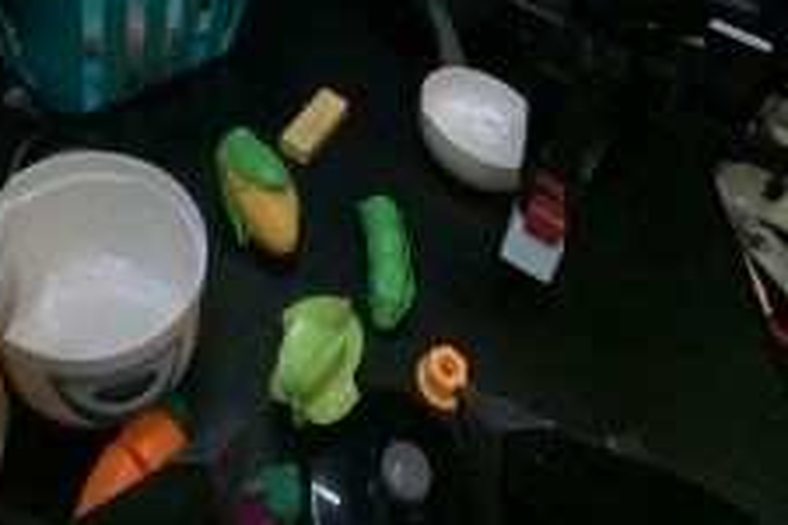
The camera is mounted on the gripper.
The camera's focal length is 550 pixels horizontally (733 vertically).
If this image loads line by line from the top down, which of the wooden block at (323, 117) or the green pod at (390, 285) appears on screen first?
the wooden block

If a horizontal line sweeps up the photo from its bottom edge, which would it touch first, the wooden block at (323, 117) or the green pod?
the green pod

